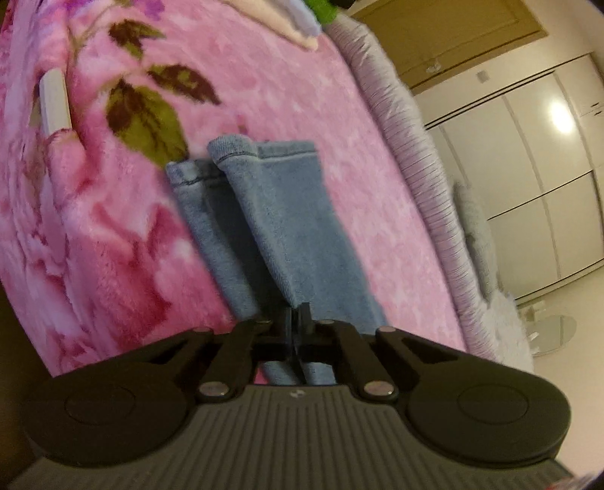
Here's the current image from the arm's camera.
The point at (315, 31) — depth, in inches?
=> approx. 15.6 in
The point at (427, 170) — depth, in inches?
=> approx. 28.6 in
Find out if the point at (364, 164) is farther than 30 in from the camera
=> no
